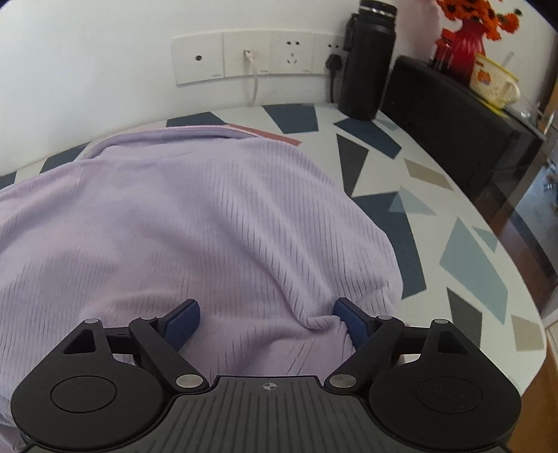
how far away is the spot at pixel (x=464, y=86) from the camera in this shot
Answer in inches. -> approx. 12.8in
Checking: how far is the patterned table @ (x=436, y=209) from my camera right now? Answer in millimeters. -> approx. 326mm
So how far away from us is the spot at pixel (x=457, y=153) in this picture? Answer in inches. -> approx. 14.4in
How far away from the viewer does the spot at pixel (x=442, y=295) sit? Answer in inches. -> approx. 9.6in
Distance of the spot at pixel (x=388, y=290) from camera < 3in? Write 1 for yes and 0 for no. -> 0
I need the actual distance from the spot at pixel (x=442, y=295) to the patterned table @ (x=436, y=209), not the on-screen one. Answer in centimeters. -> approx. 14.8cm
